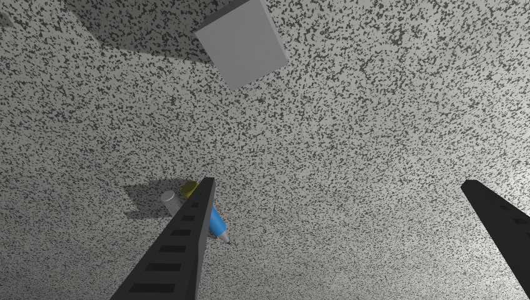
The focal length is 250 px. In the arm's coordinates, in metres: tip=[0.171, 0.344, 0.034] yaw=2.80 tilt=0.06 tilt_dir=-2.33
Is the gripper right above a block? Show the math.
Block: pixel (242, 42)
Going straight down, the gripper lands at: (307, 89)
Gap right in the picture ≈ -0.039 m
Gap up in the picture ≈ 0.038 m
Picture right, in the arm's axes = (cos(yaw), sin(yaw)) = (cos(2.80), sin(2.80)) = (-0.942, 0.335)
Picture up, in the arm's axes = (-sin(yaw), cos(yaw)) = (-0.335, -0.942)
Move = gap right × picture right + gap up × picture up = -0.039 × (-0.942, 0.335) + 0.038 × (-0.335, -0.942) = (0.024, -0.049) m
New position = tip + move = (0.171, 0.344) + (0.024, -0.049) = (0.195, 0.295) m
Length of the move = √(0.024² + (-0.049)²) = 0.055 m
Lined up (within 0.02 m)? 0.055 ≥ 0.02, so no
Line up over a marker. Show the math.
Marker: pixel (215, 218)
Going straight down, the gripper lands at: (307, 89)
Gap right in the picture ≈ -0.072 m
Gap up in the picture ≈ -0.121 m
Picture right, in the arm's axes = (cos(yaw), sin(yaw)) = (cos(2.80), sin(2.80)) = (-0.942, 0.335)
Picture up, in the arm's axes = (-sin(yaw), cos(yaw)) = (-0.335, -0.942)
Move = gap right × picture right + gap up × picture up = -0.072 × (-0.942, 0.335) + (-0.121) × (-0.335, -0.942) = (0.108, 0.090) m
New position = tip + move = (0.171, 0.344) + (0.108, 0.090) = (0.279, 0.434) m
Length of the move = √(0.108² + 0.090²) = 0.141 m
Lined up already (within 0.02 m)? 0.141 ≥ 0.02, so no
